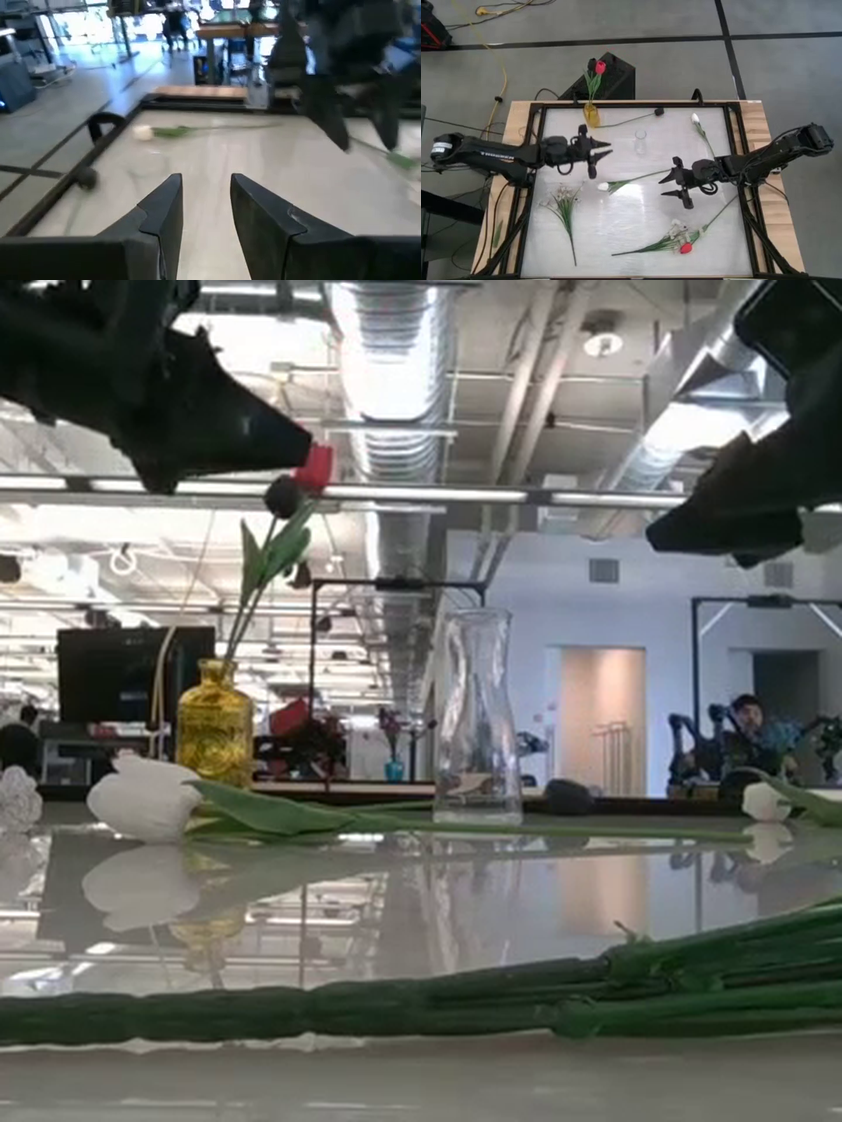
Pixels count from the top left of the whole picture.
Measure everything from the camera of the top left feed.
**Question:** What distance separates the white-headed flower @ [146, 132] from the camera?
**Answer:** 54.7 centimeters

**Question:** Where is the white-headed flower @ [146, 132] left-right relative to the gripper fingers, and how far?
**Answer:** Left by 9.2 centimeters

